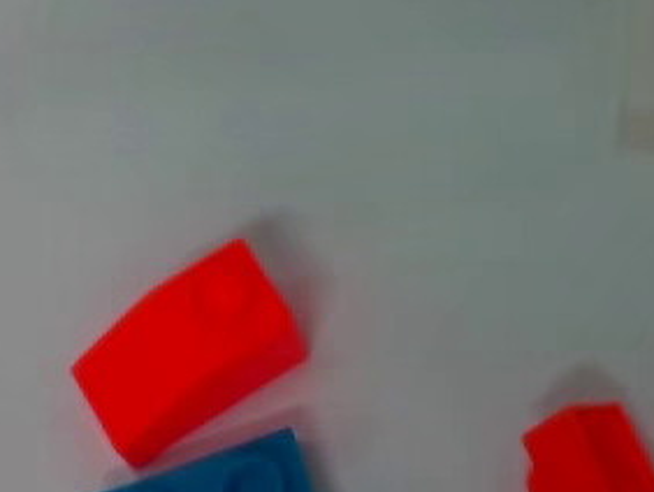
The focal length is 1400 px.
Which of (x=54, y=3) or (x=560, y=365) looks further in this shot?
(x=54, y=3)

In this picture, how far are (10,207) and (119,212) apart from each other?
0.058 ft

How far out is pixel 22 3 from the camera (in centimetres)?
24.3

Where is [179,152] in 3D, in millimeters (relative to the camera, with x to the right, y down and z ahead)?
(-24, -15, 229)

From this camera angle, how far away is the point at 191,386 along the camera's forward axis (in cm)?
19.9

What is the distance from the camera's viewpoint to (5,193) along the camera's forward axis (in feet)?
0.75

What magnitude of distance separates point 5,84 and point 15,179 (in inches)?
0.70

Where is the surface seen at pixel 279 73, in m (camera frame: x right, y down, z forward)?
(-0.008, -0.029, 0.232)

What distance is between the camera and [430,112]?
226 mm

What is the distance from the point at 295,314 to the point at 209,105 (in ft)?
0.13

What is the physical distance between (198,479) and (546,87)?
83 mm

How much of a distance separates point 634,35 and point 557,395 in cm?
5.9

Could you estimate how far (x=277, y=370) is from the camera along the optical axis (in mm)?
209

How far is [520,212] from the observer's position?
218 millimetres

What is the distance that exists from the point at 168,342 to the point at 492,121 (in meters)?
0.06

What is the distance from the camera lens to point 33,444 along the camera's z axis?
214 mm

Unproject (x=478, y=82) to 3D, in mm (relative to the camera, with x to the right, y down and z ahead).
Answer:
(25, -27, 227)

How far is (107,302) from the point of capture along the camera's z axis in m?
0.22

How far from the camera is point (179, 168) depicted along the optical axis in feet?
0.75

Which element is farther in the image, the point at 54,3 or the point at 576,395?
the point at 54,3
